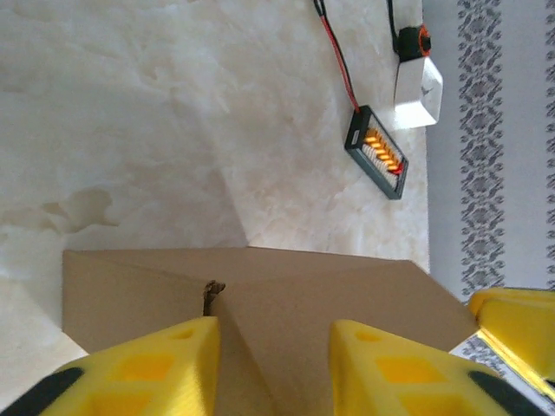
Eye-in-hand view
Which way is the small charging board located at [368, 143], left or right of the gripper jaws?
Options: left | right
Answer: right
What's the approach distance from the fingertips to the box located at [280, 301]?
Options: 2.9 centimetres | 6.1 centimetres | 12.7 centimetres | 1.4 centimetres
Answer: 2.9 centimetres
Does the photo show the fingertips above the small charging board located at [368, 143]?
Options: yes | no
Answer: no
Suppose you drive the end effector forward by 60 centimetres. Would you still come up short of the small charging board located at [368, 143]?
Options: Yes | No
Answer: No
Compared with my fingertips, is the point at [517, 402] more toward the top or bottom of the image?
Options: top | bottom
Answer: bottom
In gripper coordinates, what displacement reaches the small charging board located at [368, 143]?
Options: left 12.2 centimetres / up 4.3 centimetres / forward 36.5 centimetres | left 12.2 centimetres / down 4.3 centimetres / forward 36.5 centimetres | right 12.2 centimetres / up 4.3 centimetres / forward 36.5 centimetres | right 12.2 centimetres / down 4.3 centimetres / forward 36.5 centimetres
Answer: right 12.2 centimetres / down 4.3 centimetres / forward 36.5 centimetres
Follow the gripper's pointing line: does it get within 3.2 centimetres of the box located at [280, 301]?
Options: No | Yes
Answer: Yes
